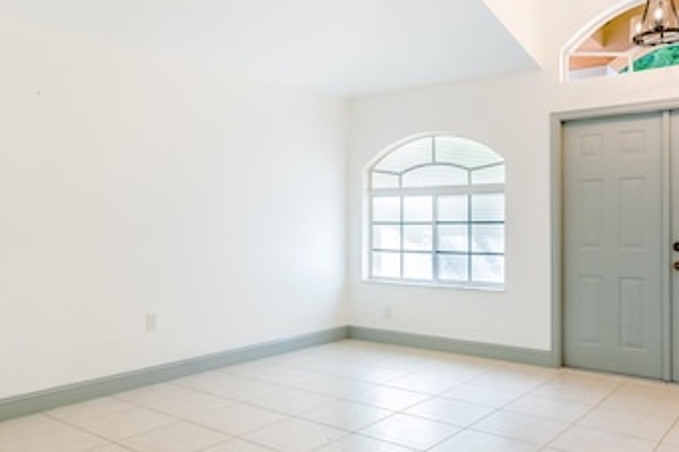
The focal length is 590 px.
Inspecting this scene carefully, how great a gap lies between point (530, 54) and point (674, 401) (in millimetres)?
2792

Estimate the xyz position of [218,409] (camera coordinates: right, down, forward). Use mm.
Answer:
(-814, 1234, 3885)

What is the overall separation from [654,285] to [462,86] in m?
2.39

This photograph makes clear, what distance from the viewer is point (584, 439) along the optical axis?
326cm

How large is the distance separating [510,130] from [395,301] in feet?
6.58

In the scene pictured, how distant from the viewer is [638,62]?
4638 millimetres

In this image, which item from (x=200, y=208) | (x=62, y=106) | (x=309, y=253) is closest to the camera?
(x=62, y=106)

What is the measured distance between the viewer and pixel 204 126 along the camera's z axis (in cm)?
493

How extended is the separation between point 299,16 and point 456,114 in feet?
6.93

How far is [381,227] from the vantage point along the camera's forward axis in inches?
247

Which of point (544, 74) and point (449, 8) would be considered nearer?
point (449, 8)

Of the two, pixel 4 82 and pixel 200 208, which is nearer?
pixel 4 82

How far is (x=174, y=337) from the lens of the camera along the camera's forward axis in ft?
15.3

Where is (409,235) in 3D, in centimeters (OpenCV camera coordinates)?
(72, 11, 605)

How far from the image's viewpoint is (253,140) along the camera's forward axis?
5.34 meters

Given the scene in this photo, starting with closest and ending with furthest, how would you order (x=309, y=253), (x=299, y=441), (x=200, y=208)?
(x=299, y=441) < (x=200, y=208) < (x=309, y=253)

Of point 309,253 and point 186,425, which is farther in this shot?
point 309,253

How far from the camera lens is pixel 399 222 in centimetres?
614

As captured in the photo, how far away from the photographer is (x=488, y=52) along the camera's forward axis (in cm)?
468

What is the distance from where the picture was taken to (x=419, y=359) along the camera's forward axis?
530 cm

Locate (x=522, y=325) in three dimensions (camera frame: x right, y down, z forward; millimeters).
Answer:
(1600, 876, 5068)

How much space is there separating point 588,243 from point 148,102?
370cm

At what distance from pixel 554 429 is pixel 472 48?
284 cm
